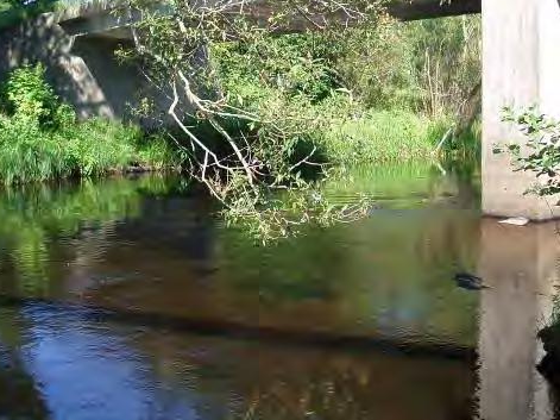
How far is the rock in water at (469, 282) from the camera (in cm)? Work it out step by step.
Edges: (453, 276), (489, 288)
True size ≈ 35.3 cm
Size in the image = √((489 − 453)² + (288 − 276)²) = 38 px
Focal length ≈ 810 px
Distance = focal length × true size ÷ size in the image = 810 × 35.3 ÷ 38 = 752.4 cm
